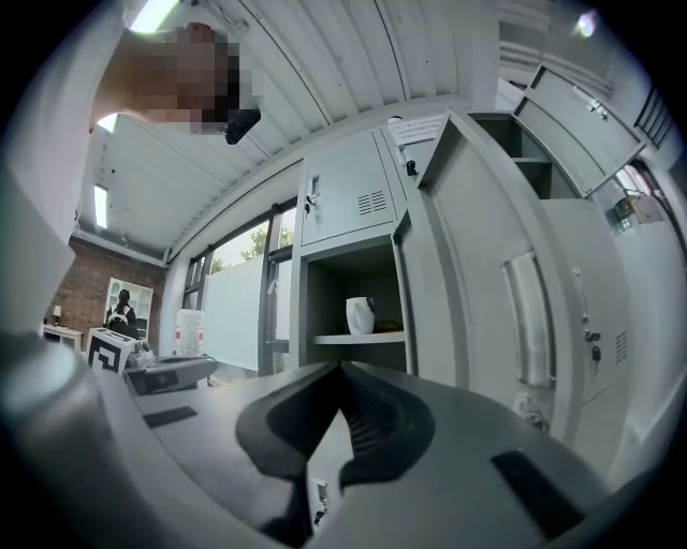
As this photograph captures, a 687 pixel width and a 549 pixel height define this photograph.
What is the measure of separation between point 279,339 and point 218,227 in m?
1.924

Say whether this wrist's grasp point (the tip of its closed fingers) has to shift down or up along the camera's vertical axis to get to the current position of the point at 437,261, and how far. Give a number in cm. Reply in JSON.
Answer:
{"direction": "up", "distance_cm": 7.3}

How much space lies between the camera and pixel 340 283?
0.672m

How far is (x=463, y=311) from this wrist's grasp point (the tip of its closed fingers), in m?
0.138

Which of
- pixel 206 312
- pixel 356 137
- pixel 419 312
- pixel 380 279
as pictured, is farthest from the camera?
pixel 206 312

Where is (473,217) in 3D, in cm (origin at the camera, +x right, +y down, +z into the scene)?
(12.3, -5.8, 12.4)

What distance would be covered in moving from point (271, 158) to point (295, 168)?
40.7 centimetres

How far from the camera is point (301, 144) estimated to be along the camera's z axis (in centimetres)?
125.9

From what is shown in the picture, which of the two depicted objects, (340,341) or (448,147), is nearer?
(448,147)

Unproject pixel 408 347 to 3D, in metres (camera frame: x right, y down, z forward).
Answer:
(0.115, 0.124, 0.264)

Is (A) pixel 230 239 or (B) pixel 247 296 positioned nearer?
(B) pixel 247 296

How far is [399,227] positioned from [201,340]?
169.3 centimetres

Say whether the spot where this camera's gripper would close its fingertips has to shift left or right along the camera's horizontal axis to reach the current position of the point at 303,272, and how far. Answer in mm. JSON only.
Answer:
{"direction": "left", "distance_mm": 101}

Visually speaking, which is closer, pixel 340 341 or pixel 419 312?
pixel 419 312

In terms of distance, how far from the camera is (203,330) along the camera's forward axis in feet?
3.731

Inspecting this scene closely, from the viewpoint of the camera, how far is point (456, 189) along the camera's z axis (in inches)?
5.60

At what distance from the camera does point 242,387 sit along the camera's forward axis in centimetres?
6.0

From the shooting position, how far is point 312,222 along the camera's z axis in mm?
446

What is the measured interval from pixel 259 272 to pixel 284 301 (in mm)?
530

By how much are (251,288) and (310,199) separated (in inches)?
58.98

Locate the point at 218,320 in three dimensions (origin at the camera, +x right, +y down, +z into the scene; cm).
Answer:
(-162.7, 54.8, 177.6)

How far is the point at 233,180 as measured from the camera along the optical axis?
158.5 centimetres

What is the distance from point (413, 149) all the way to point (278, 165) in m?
1.504

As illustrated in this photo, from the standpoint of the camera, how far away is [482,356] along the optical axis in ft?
0.357

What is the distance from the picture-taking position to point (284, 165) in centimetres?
137.1

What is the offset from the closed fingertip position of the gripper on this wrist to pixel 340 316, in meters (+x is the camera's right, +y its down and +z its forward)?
(-0.003, 0.092, 0.489)

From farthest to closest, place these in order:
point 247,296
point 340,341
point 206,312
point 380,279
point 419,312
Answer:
point 206,312
point 247,296
point 380,279
point 340,341
point 419,312
